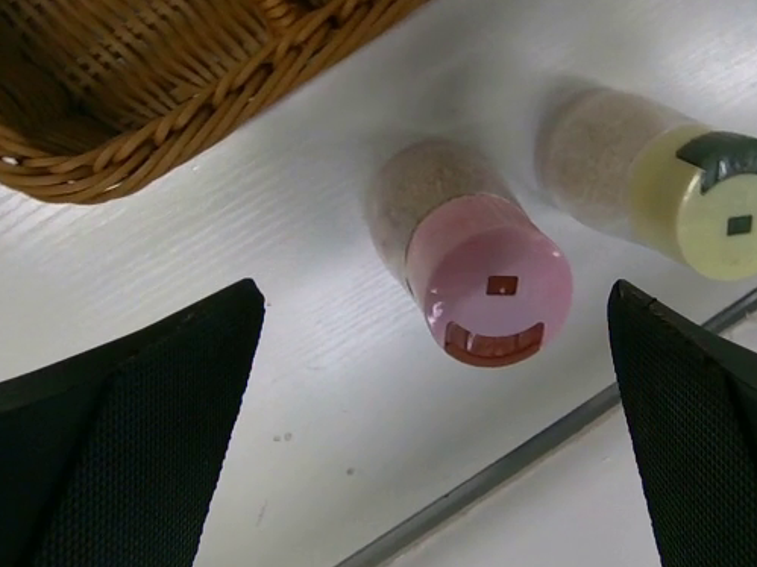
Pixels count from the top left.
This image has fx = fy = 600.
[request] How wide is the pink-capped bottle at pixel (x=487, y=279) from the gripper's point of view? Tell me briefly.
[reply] I'd say 1.7 inches.
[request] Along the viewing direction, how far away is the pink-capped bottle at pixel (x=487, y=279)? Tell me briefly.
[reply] Close to 6.9 inches.
